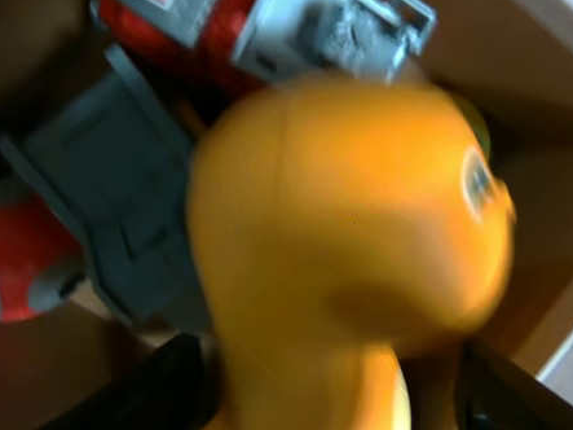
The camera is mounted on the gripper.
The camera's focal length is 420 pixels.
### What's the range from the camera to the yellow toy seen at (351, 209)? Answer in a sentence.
The image puts the yellow toy seen at (351, 209) at a depth of 2.8 inches.

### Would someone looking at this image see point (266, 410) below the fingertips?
Yes.

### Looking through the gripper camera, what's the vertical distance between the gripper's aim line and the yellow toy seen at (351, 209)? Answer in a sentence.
For the arm to point straight at the yellow toy seen at (351, 209), its up/down shift in the gripper's own frame is 1.6 inches up.

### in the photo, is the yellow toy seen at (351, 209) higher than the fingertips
Yes.

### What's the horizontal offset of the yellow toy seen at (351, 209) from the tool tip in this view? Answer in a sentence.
The side-to-side move that centers the gripper on the yellow toy seen at (351, 209) is 0.2 inches right.

